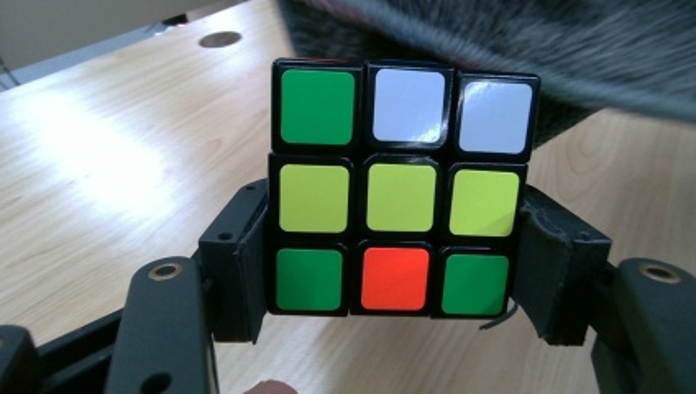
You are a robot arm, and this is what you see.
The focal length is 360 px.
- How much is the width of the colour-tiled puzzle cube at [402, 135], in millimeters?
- 58 mm
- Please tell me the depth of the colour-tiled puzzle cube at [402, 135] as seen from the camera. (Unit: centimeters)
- 8.0 cm
